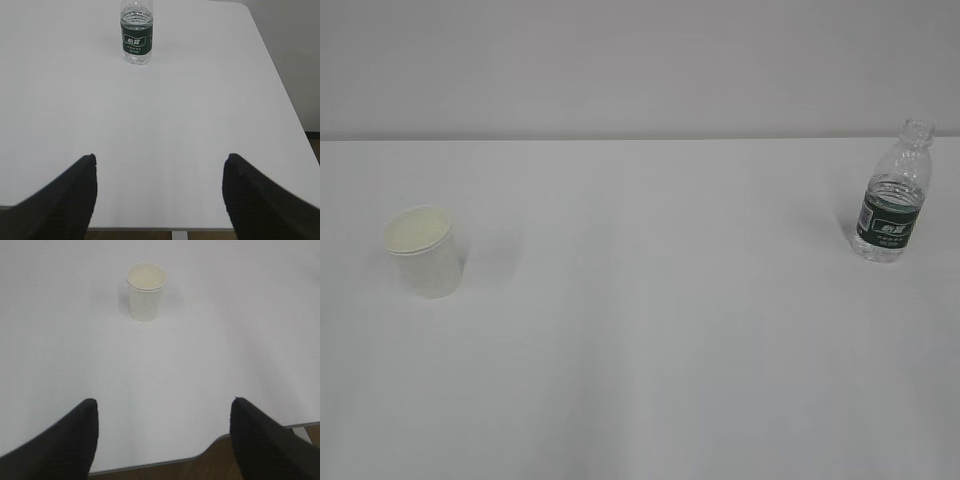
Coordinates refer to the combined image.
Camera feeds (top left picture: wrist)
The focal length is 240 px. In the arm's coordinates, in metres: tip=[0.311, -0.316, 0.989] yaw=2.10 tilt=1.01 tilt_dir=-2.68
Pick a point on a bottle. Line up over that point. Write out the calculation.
Bottle: at (137, 35)
Going straight down, the gripper lands at: (135, 229)
Error right in the picture ≈ -0.010 m
Error up in the picture ≈ 0.313 m
Picture right, in the arm's axes = (cos(yaw), sin(yaw)) = (cos(2.10), sin(2.10)) = (-0.505, 0.863)
Picture up, in the arm's axes = (-sin(yaw), cos(yaw)) = (-0.863, -0.505)
Move = error right × picture right + error up × picture up = -0.010 × (-0.505, 0.863) + 0.313 × (-0.863, -0.505) = (-0.265, -0.167) m
Goal = tip + move = (0.311, -0.316) + (-0.265, -0.167) = (0.046, -0.483) m
Length of the move = √((-0.265)² + (-0.167)²) = 0.313 m
Lined up before moving (within 0.02 m)? 0.313 ≥ 0.02, so no
